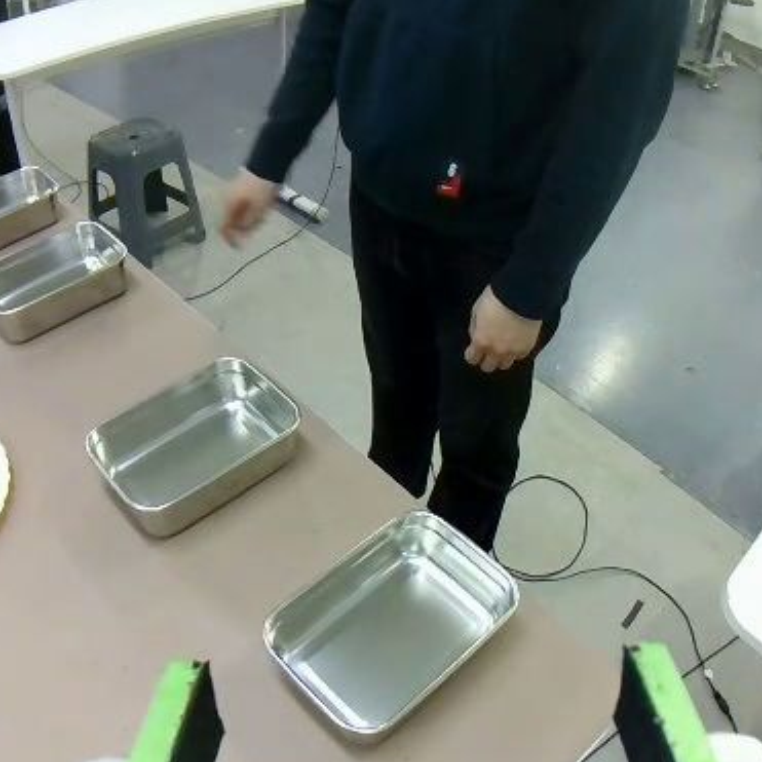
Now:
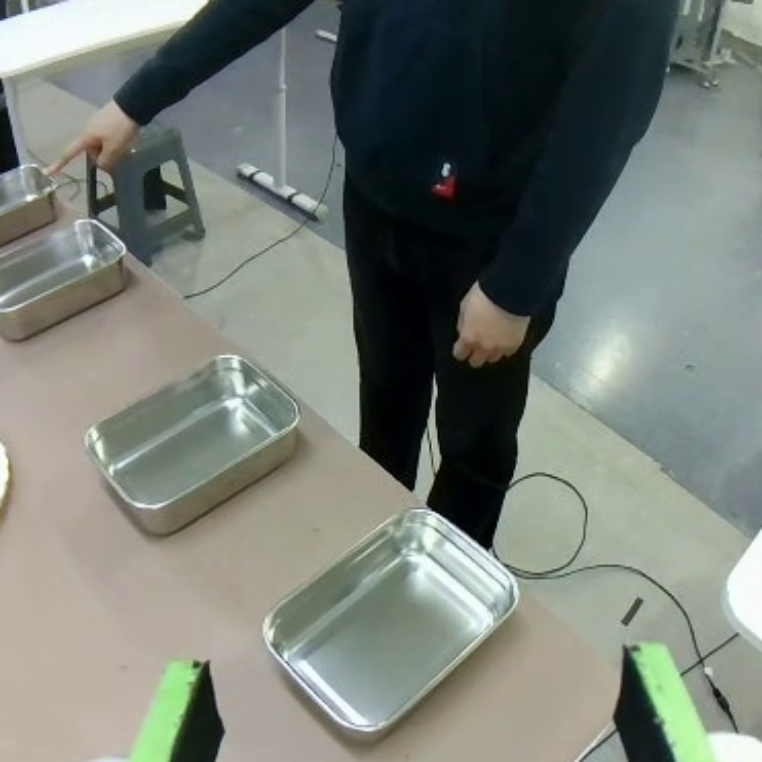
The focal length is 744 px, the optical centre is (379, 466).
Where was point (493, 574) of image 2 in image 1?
[494, 576]
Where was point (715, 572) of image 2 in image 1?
[715, 573]
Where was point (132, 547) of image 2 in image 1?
[133, 549]
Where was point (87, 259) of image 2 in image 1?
[88, 261]
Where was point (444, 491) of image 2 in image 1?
[445, 494]
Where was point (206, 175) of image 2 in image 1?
[207, 177]
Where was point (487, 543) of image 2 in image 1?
[487, 545]
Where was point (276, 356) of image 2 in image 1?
[276, 358]
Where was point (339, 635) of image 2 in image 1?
[340, 637]
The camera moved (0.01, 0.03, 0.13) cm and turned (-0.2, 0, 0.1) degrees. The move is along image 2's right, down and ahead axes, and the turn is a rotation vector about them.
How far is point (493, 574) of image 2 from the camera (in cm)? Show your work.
Same point in image 1: (494, 576)
Lens distortion: small
Corrected for the turn = (494, 576) rotated by (0.2, 0, -0.1) degrees = (494, 573)
Shift in x = 494 - 493 = 1 px, too small to triangulate
Depth by eye ≈ 60.1 cm
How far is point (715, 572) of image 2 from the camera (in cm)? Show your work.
Same point in image 1: (715, 573)
Lens distortion: too large to triangulate
Depth by eye ≈ 167.8 cm
